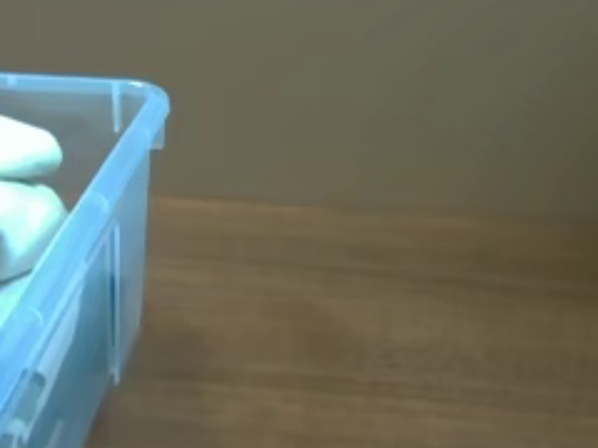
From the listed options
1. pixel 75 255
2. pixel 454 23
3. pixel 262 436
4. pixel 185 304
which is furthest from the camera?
pixel 454 23

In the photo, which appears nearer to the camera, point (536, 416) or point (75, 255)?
point (75, 255)

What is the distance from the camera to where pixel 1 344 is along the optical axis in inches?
8.73

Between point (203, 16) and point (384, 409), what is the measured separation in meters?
0.309

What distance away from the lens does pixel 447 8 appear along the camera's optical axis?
1.832 feet

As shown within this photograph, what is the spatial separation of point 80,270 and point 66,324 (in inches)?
0.78

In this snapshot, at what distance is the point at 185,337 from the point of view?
464 mm

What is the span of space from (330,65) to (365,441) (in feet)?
0.960

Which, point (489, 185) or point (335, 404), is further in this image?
point (489, 185)

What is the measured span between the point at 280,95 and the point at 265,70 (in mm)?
21

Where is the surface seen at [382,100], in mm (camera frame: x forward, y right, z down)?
(594, 63, -91)

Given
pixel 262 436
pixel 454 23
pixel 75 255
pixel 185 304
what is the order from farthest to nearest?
pixel 454 23, pixel 185 304, pixel 262 436, pixel 75 255

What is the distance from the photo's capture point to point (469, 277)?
1.772 ft

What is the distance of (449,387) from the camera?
1.414 ft

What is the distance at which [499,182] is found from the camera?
2.039 ft

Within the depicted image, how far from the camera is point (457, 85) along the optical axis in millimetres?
585

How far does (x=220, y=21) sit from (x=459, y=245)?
0.767 ft

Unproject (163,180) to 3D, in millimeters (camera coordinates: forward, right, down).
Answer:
(635, -104, -34)

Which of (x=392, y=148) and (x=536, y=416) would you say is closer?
(x=536, y=416)

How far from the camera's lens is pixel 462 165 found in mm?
616

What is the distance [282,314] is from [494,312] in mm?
133

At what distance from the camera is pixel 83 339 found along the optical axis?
1.080 ft

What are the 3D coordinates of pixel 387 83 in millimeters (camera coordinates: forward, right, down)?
(587, 66, -103)
